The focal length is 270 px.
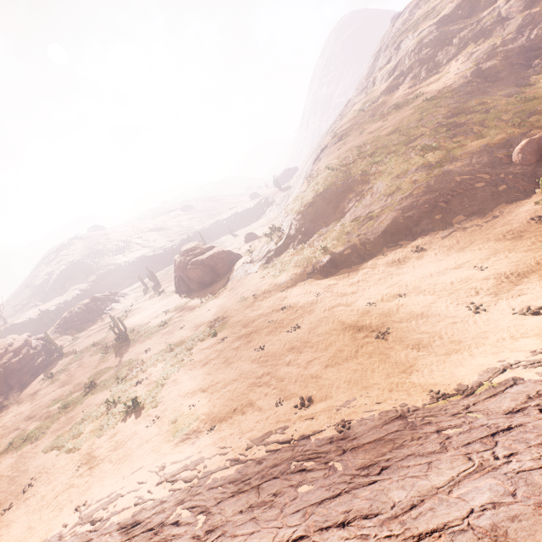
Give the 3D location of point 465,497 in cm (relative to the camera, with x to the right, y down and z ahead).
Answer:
(216, 251, 301)

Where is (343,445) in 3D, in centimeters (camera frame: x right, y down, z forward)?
(174, 421, 653)

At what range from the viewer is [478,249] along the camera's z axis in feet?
46.1

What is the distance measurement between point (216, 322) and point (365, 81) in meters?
58.6

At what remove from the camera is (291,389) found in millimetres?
11008

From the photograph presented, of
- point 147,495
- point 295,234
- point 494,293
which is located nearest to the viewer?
point 147,495

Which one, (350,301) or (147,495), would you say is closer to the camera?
(147,495)

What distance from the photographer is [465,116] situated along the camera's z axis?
22.5 meters

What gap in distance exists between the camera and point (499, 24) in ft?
97.7

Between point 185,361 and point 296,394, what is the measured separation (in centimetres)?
942

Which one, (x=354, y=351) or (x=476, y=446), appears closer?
(x=476, y=446)

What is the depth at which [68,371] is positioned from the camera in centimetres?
2619

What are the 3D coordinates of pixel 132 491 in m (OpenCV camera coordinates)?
(-4.49, 7.15, 8.79)

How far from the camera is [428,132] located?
22.8 metres

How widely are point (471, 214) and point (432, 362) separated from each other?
11.4m

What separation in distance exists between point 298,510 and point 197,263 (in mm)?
28751

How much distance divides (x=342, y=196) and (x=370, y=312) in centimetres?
1261

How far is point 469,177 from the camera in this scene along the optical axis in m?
17.3

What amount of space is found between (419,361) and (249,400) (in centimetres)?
684

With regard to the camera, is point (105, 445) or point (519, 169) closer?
point (105, 445)

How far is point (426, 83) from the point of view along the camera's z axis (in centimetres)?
3180

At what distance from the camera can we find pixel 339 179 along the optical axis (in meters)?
24.3

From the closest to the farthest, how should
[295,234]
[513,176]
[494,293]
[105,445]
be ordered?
[494,293] → [105,445] → [513,176] → [295,234]
